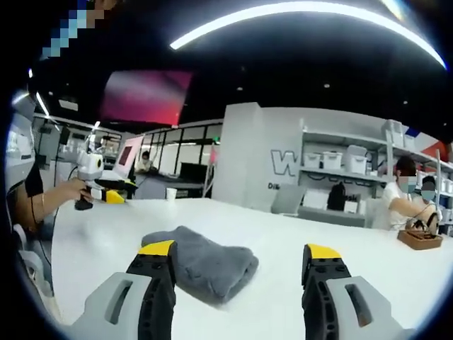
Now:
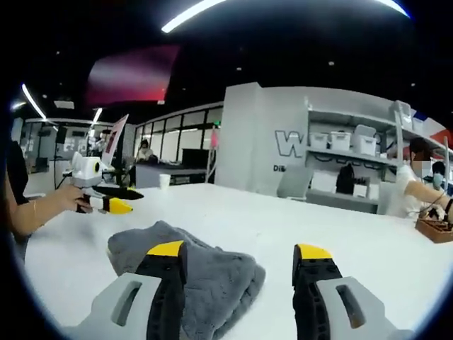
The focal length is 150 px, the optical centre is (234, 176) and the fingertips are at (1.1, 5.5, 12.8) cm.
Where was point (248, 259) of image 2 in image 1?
[247, 249]
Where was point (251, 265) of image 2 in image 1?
[249, 253]
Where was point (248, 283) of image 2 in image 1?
[247, 265]
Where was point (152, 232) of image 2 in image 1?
[177, 234]
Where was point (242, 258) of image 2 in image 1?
[243, 249]
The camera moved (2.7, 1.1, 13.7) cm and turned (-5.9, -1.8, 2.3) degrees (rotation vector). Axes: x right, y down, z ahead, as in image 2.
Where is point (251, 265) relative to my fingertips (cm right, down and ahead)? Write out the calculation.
Match in image 1: (249, 253)
Lens distortion: significant, but it mostly cancels in the depth
With the camera's turn undone = (249, 253) rotated by (5.9, 1.8, -2.3) degrees = (256, 234)
Shift in y = 234 - 265 = -31 px
Pixels from centre = 234 - 176 = 58 px
Depth = (focal length × move down - pixels from centre × move ahead) / shift = (150 × 1.1 - 58 × 13.7) / (-31) = (165 - 794.6) / (-31) = -629.6 / (-31) = 20.3 cm
Right of the camera ≈ 2.7 cm
Down from the camera ≈ 13.7 cm
Offset = (right, down, depth) - fingertips = (2.7, 13.7, 20.3) - (1.1, 5.5, 12.8) = (1.6, 8.2, 7.5) cm
Between the fingers? no
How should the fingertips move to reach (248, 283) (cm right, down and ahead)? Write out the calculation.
Match in image 1: (247, 265)
Lens distortion: too large to triangulate
Estimated depth ≈ 17.8 cm
Right of the camera ≈ 2.0 cm
Down from the camera ≈ 15.6 cm
Offset = (right, down, depth) - fingertips = (2.0, 15.6, 17.8) - (1.1, 5.5, 12.8) = (0.9, 10.1, 5.0) cm
Between the fingers? no
